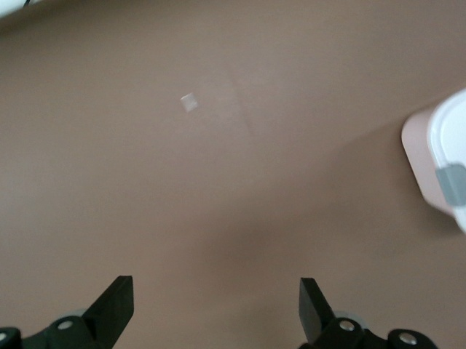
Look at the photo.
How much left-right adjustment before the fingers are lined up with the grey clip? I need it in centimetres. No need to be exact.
33 cm to the right.
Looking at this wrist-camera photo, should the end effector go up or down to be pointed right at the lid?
Up.
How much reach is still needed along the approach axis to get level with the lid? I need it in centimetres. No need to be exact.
~26 cm.
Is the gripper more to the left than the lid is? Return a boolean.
True
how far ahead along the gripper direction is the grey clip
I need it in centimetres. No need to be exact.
~26 cm.
